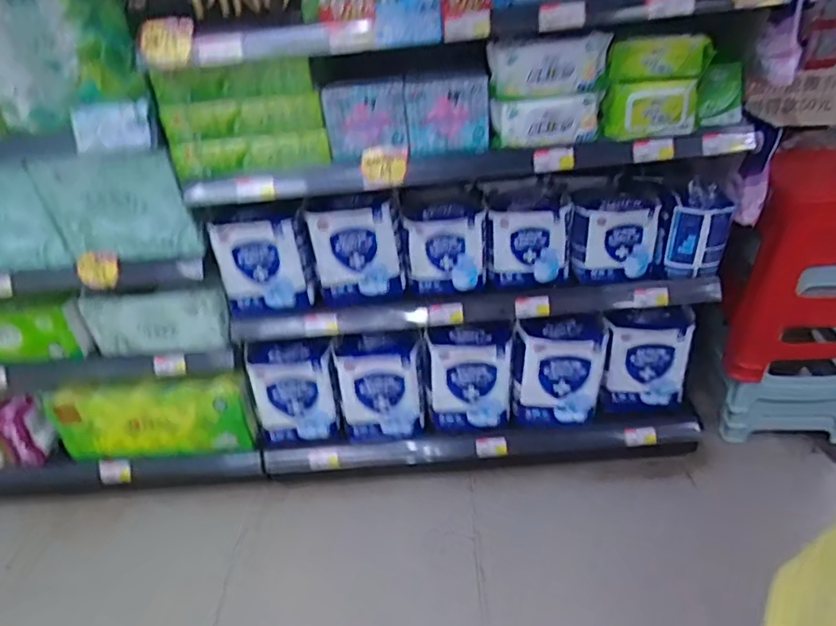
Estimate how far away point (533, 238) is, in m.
1.486
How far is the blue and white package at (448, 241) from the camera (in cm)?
148.9
